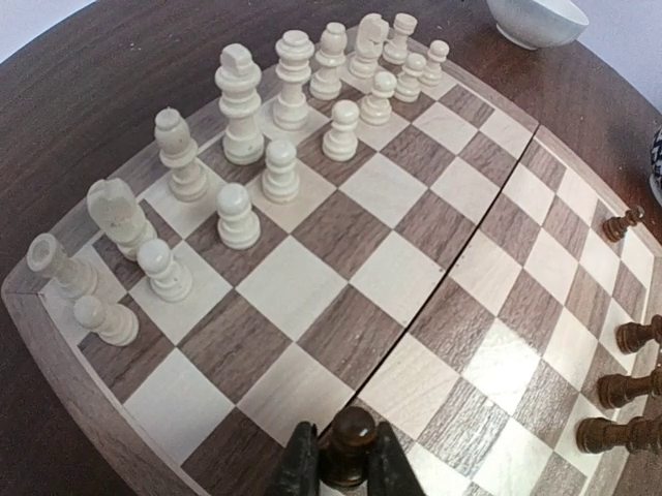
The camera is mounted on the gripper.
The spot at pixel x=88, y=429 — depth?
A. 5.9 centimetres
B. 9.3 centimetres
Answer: B
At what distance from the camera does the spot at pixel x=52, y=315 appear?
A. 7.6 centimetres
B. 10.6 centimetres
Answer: B
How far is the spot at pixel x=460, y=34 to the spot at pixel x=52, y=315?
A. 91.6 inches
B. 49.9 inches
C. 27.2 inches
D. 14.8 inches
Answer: D
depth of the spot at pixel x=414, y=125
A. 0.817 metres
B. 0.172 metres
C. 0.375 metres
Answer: B
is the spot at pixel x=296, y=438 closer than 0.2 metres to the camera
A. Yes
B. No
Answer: A
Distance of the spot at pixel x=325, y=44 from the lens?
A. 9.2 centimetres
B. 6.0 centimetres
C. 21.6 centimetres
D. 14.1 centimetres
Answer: D
